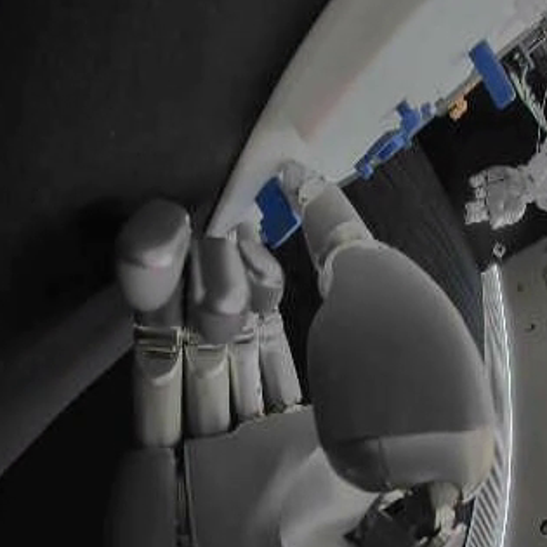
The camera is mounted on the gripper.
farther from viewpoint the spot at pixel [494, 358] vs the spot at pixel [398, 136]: The spot at pixel [494, 358].
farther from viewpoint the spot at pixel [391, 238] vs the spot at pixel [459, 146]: The spot at pixel [459, 146].
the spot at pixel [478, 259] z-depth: 2.204 meters.
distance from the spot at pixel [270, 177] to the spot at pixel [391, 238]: 1.242 meters.
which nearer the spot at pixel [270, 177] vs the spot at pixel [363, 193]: The spot at pixel [270, 177].
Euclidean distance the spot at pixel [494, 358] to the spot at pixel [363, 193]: 1.773 meters.
